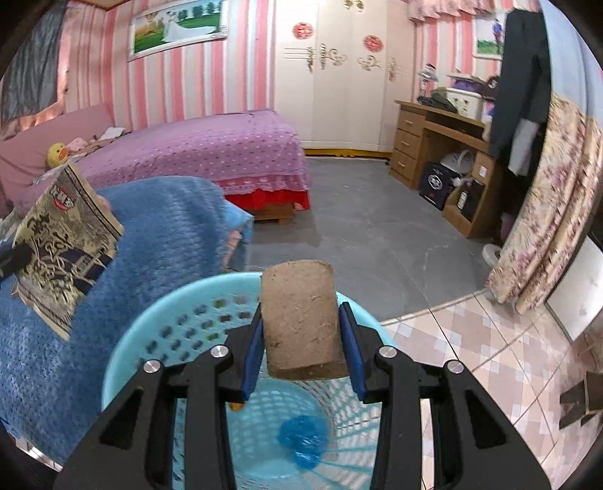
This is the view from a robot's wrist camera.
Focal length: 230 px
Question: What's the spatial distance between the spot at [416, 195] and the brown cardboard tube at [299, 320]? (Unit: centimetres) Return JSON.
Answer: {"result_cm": 186.7}

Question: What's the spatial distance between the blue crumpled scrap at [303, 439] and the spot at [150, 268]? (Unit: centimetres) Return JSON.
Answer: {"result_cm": 31.2}

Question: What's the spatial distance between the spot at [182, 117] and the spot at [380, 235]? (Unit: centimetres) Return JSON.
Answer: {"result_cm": 266.6}

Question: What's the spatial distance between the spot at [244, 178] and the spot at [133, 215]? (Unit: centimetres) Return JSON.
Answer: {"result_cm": 71.1}

